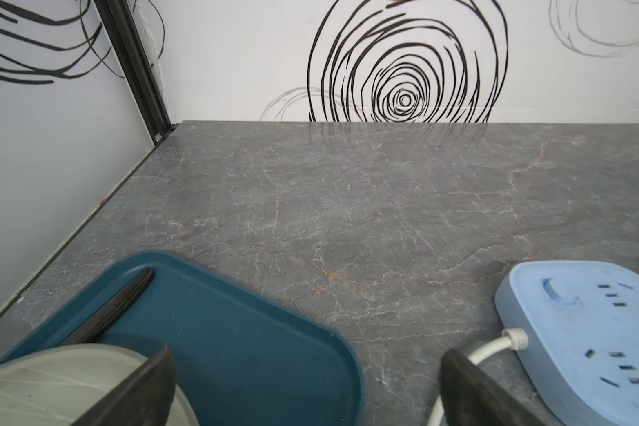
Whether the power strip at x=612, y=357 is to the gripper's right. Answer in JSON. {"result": true}
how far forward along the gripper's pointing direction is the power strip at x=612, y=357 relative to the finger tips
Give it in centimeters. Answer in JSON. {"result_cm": 3.7}
